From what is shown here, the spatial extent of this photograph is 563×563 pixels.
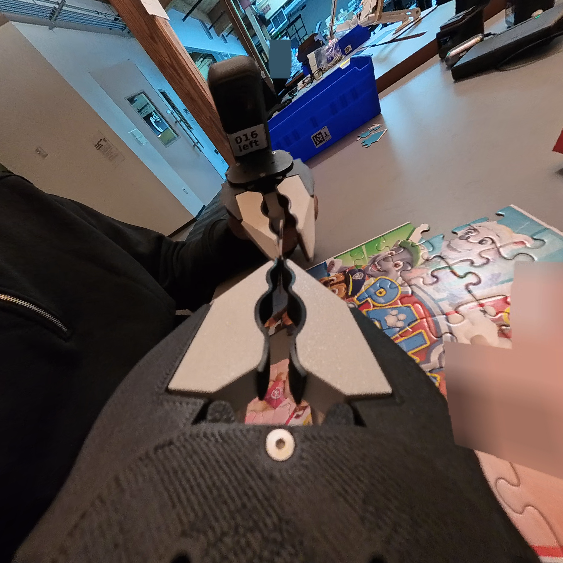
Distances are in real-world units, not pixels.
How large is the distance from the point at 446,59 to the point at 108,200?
470.3 cm

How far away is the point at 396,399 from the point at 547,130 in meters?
0.331

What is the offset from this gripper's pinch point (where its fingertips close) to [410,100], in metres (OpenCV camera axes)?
(0.259, -0.349, 0.321)

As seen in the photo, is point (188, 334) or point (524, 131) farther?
point (524, 131)

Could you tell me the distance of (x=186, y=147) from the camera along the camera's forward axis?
463.5cm

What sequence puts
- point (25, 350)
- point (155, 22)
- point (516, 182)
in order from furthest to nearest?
point (155, 22) > point (25, 350) > point (516, 182)

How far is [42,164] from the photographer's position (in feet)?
11.364

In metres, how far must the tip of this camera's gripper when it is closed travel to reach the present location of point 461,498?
0.126

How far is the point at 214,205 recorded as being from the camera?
3.507 metres

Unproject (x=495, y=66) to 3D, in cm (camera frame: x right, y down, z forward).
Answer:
(32.9, -33.2, 36.4)

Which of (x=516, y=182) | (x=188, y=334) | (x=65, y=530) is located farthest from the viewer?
(x=516, y=182)

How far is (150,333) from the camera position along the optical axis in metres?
0.344

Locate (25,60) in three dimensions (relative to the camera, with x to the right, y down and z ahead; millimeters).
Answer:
(-3108, -2691, 2873)

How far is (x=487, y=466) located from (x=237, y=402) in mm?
130

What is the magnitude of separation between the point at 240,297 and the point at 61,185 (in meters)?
5.103

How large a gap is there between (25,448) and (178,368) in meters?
0.280

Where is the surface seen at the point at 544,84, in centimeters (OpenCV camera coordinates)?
(30.6, -22.9, 27.5)

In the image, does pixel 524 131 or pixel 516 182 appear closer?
pixel 516 182

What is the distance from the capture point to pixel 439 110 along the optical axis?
1.231 ft

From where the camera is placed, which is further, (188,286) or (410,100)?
(410,100)

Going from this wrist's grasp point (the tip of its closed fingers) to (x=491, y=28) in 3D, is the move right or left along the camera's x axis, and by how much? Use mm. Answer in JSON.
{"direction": "right", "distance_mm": 432}

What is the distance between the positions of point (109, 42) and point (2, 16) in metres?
1.580

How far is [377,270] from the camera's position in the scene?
0.755 feet

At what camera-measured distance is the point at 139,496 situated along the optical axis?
43mm

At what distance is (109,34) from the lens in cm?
390.5

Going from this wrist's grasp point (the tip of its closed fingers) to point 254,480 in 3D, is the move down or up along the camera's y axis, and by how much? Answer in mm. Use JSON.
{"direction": "down", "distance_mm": 52}

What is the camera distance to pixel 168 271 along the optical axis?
0.450 metres
